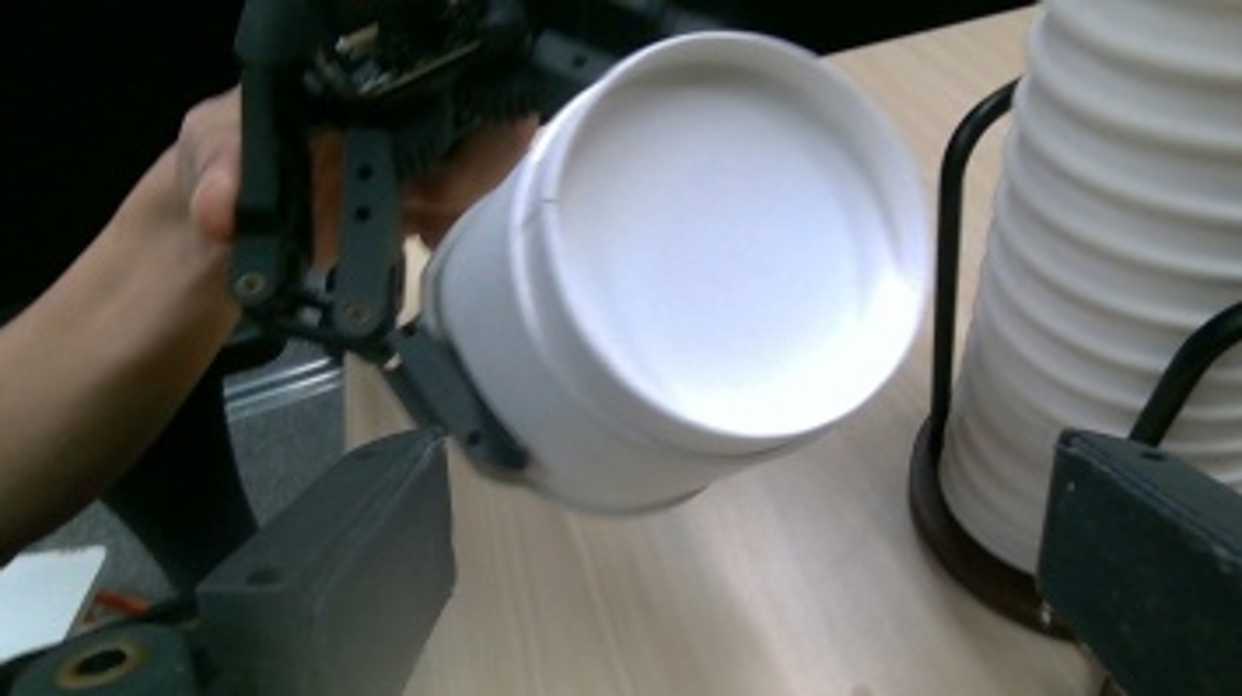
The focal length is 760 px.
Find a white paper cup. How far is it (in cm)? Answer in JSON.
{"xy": [676, 295], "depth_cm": 10.8}
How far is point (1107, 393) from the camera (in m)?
0.171
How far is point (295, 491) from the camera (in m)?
1.205
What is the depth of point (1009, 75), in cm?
45.9
